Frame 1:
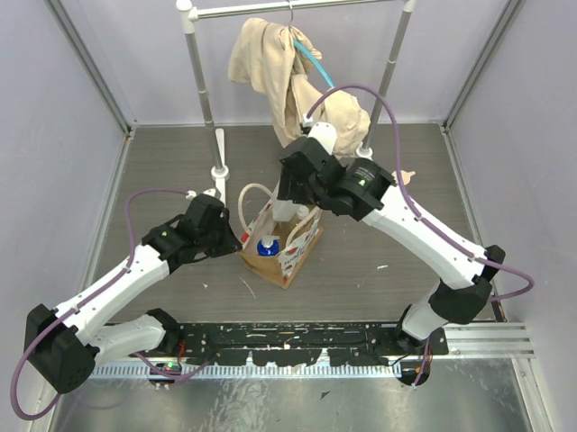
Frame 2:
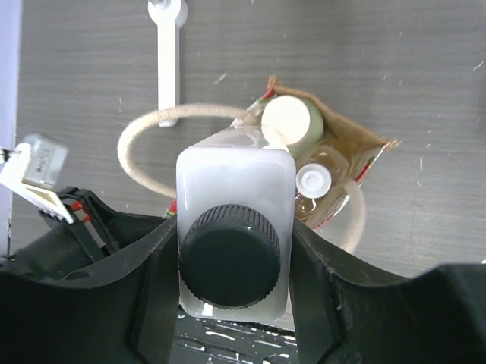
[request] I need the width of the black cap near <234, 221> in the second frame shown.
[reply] 3.4cm
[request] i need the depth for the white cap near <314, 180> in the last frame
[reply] 24.7cm
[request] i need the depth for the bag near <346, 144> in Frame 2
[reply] 29.5cm
